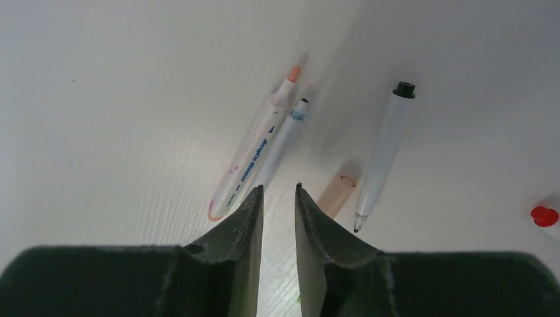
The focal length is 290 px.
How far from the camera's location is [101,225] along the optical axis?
241 mm

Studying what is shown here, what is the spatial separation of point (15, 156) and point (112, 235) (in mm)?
101

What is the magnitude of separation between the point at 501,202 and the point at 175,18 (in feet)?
0.61

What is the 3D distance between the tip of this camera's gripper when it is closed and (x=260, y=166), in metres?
0.02

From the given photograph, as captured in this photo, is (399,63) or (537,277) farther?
(399,63)

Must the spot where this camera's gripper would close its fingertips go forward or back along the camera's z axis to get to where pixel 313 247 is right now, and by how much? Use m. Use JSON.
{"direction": "back", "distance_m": 0.075}

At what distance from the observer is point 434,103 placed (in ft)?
0.42

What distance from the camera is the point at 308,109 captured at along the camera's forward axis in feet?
0.48

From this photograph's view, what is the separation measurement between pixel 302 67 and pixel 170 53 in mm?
74

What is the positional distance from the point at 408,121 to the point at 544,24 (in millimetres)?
58

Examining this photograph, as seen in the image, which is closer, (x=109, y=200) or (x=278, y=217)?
(x=278, y=217)

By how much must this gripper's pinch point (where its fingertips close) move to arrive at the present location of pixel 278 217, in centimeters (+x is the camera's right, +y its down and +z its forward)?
(-0.1, 2.1, 3.2)

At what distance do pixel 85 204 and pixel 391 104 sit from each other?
0.25 m

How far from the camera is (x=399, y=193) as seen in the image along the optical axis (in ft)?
0.50

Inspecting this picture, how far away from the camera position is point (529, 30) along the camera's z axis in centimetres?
10.8

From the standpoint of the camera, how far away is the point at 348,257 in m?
0.07

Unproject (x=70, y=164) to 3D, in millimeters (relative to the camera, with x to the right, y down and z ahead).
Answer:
(-164, 5, 218)

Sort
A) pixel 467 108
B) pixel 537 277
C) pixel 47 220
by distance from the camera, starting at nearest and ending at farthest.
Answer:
pixel 537 277 < pixel 467 108 < pixel 47 220

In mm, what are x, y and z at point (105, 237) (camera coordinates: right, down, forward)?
(-155, 69, 247)

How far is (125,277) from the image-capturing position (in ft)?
0.10

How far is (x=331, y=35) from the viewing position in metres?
0.13

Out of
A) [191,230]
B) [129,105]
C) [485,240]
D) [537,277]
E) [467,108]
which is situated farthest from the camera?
[191,230]

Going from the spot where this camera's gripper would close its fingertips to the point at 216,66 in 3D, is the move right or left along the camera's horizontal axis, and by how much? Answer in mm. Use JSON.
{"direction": "left", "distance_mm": 33}

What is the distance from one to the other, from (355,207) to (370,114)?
0.06m

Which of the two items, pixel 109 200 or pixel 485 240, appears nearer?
pixel 485 240

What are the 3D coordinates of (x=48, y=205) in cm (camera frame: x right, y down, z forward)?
(-20.8, 4.2, 25.0)

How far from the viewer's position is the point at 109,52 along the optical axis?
165 mm
